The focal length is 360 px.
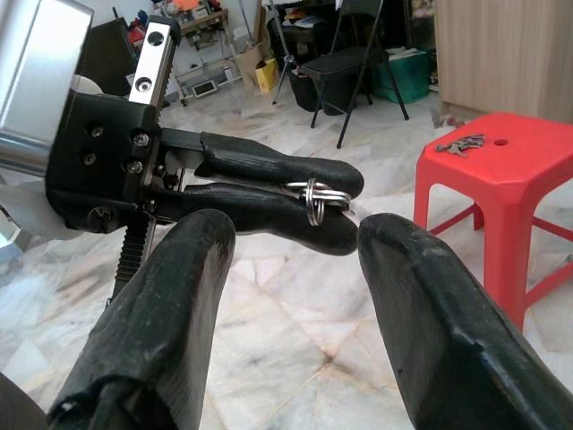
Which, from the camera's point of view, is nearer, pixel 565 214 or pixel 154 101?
pixel 154 101

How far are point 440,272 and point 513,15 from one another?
5.548ft

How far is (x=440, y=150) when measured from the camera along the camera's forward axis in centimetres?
84.8

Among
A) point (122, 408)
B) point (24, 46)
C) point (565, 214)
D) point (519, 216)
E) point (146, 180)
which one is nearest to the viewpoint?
point (122, 408)

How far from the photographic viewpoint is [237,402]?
975 millimetres

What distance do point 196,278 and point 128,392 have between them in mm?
23

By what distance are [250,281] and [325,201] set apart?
1261 mm

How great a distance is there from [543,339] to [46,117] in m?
1.09

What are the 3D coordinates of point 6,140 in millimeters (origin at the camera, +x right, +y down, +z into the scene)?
(-74, -19, 95)

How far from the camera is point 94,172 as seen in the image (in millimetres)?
117

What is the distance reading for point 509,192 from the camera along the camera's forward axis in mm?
703

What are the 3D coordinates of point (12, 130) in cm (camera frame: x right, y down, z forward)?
(-7.2, -2.1, 9.5)

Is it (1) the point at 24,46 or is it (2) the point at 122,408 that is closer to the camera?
(2) the point at 122,408

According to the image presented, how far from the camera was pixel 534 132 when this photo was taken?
80.9cm

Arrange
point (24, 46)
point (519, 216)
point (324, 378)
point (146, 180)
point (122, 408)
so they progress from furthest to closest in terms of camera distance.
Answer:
1. point (324, 378)
2. point (519, 216)
3. point (146, 180)
4. point (24, 46)
5. point (122, 408)

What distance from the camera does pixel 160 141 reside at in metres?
0.14

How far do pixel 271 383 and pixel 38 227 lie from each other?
98.8cm

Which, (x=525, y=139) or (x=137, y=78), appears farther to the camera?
(x=525, y=139)

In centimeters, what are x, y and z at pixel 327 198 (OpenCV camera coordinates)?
(1.5, -0.4, 12.5)

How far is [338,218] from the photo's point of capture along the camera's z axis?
128mm

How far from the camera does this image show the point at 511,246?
2.480ft

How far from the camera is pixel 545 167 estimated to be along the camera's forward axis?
28.02 inches

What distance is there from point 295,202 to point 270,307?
113.4 cm
